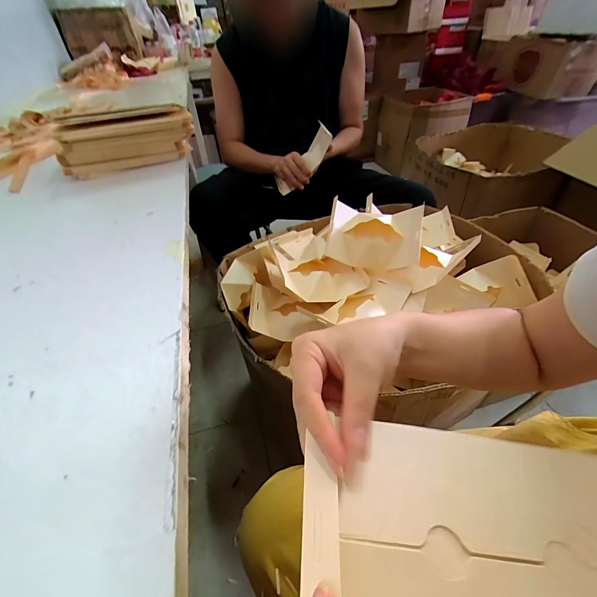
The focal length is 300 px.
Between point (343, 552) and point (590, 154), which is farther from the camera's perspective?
point (590, 154)

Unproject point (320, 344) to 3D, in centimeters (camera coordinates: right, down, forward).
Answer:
(1.5, 3.2, 20.8)

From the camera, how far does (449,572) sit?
0.483 feet

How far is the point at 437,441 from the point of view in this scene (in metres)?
0.192

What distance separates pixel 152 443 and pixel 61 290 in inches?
10.98

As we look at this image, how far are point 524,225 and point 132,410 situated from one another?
50.24 inches

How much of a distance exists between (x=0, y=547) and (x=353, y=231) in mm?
613

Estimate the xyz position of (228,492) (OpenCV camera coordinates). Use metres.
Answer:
(-0.197, 0.544, 0.840)

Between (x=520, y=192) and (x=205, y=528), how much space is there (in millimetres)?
1583

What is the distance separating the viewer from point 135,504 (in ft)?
0.677

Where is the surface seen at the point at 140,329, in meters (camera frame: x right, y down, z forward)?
(-0.174, 0.034, 0.330)

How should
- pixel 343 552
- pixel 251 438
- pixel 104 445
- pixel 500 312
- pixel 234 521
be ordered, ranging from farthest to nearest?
pixel 251 438 → pixel 234 521 → pixel 500 312 → pixel 104 445 → pixel 343 552

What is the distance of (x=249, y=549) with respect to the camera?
0.371 m

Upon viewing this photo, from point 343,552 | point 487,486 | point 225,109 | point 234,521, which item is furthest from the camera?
point 225,109

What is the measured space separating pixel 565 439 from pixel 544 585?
12.18 inches

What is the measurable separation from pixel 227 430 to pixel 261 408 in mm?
126

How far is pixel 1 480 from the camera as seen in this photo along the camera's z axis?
0.223 m

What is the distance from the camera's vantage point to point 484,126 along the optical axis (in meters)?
1.738

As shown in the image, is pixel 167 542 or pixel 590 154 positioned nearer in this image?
pixel 167 542

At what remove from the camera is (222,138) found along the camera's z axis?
1193mm

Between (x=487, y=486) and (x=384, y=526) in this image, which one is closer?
(x=384, y=526)

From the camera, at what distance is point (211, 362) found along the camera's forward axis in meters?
1.165

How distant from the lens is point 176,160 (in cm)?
72.7
